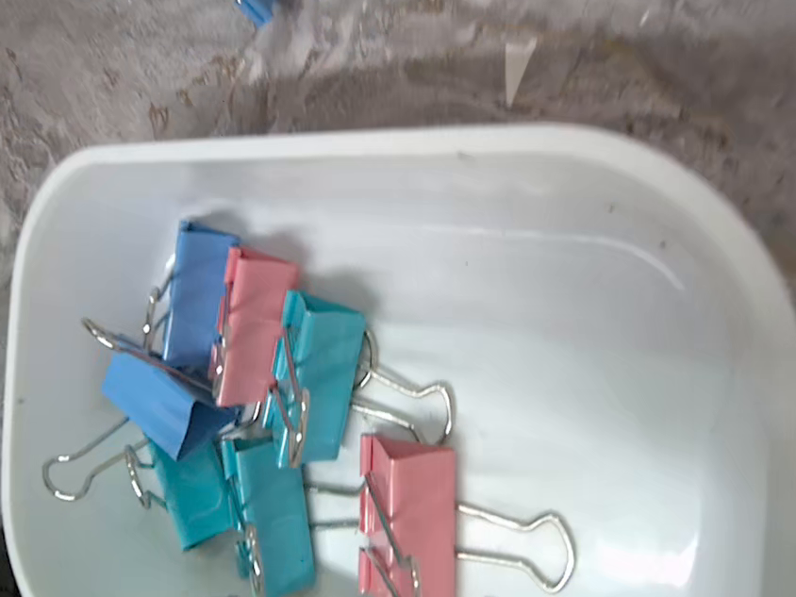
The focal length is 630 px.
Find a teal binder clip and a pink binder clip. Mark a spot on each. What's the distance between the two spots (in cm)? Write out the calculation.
Teal binder clip: pixel (326, 330), depth ≈ 21.3 cm
Pink binder clip: pixel (263, 278), depth ≈ 22.9 cm
Offset in the image plane ≈ 2.9 cm
Depth offset = 22.9 - 21.3 = 1.6 cm
Straight-line distance = √(offset in the image plane² + depth offset²) = √(2.9² + 1.6²) = 3.3 cm
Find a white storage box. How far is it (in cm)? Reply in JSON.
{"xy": [553, 274], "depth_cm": 19.3}
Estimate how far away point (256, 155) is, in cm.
17.4
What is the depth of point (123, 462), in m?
0.260
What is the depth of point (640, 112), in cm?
18.3
